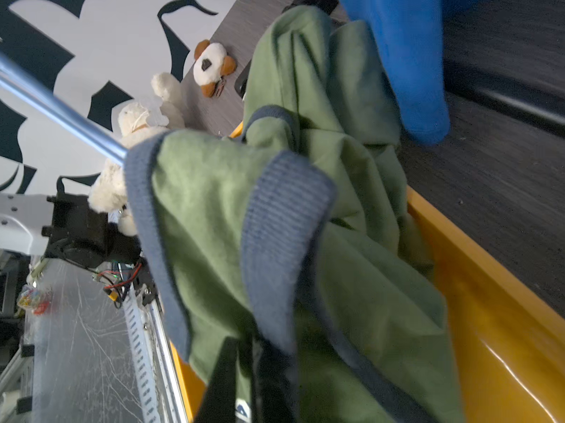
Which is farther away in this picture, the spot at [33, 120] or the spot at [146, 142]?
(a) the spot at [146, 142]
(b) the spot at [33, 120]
(b)
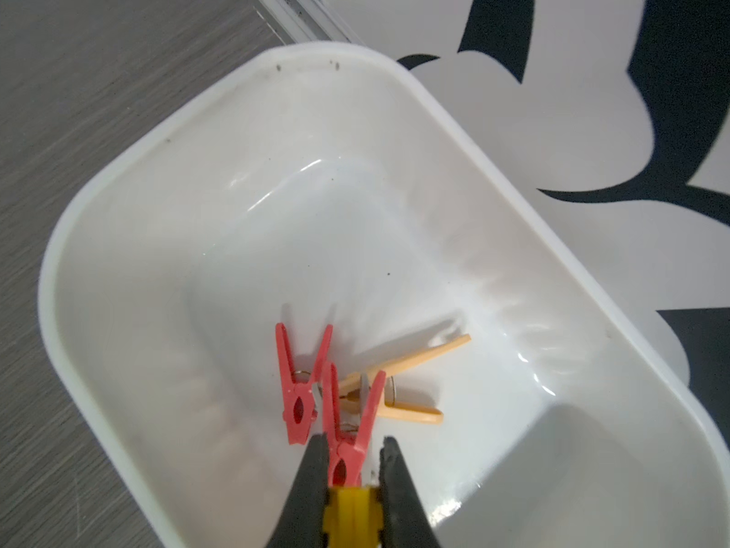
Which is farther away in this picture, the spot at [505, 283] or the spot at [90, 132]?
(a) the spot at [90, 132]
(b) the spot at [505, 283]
(a)
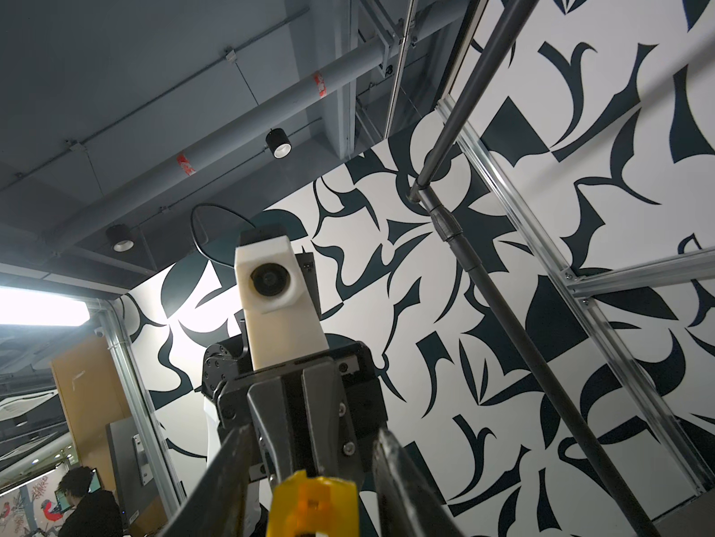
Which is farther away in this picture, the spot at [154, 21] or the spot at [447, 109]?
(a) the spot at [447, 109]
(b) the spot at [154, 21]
(b)
